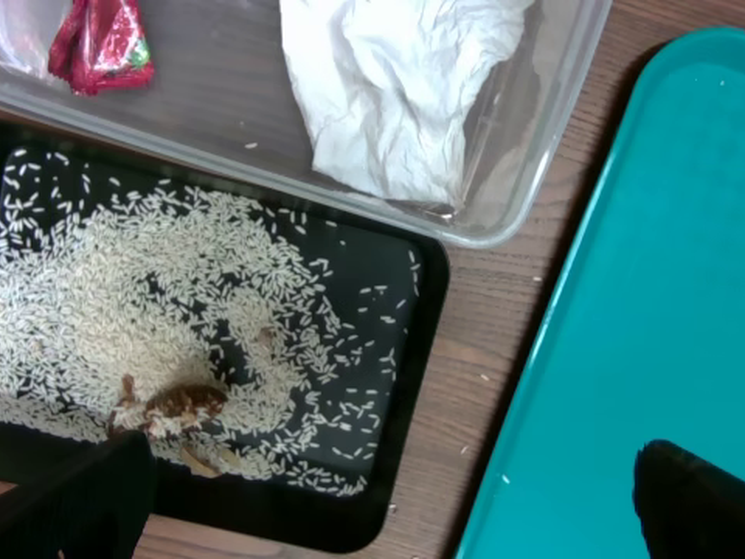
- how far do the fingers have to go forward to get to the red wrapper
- 0.215 m
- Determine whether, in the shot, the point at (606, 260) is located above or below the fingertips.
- Above
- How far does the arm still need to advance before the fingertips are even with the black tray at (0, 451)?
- 0.156 m
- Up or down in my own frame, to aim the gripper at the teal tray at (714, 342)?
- Down
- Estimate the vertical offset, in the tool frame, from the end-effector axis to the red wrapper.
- Up 0.063 m
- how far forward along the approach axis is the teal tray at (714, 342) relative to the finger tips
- 0.191 m
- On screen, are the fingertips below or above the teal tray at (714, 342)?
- Below
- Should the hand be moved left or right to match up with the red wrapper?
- Left
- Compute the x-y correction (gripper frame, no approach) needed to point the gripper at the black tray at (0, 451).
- Left 0.241 m / down 0.155 m
